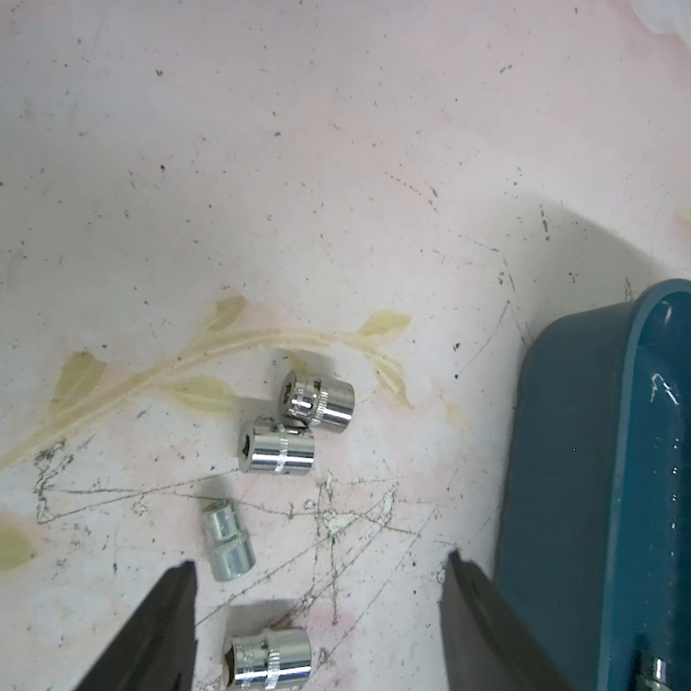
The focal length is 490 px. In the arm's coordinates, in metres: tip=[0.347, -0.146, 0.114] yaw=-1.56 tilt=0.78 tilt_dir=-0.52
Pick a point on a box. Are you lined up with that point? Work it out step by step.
Box: at (574, 498)
Spot straight below the gripper: (210, 513)
Offset right in the image ≈ 0.146 m
Offset up in the image ≈ 0.000 m
Image right, in the arm's axes = (cos(yaw), sin(yaw)) = (cos(-1.56), sin(-1.56)) = (0.011, -1.000)
Image up, in the arm's axes = (-sin(yaw), cos(yaw)) = (1.000, 0.011)
Move = offset right * image right + offset up * image up = 0.146 * (0.011, -1.000) + 0.000 * (1.000, 0.011) = (0.002, -0.146) m
Target = tip + move = (0.347, -0.146) + (0.002, -0.146) = (0.349, -0.292) m
Distance to move = sqrt(0.002^2 + (-0.146)^2) = 0.146 m
Lined up (within 0.02 m)? 0.146 >= 0.02, so no
